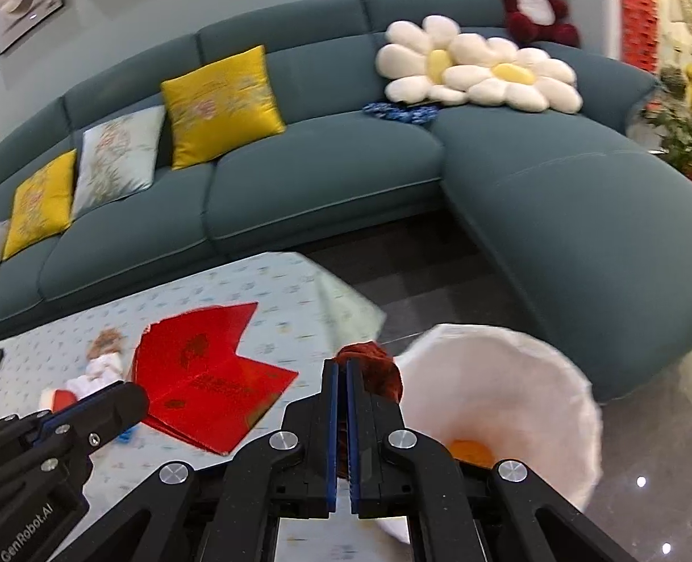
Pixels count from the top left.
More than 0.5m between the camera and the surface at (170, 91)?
yes
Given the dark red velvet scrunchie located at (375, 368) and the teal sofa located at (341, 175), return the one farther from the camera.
the teal sofa
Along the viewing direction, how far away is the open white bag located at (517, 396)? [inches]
about 16in
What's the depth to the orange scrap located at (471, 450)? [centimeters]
about 44cm
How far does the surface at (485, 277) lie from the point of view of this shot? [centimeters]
about 106cm
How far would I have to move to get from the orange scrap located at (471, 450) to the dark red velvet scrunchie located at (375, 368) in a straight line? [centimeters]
about 41cm
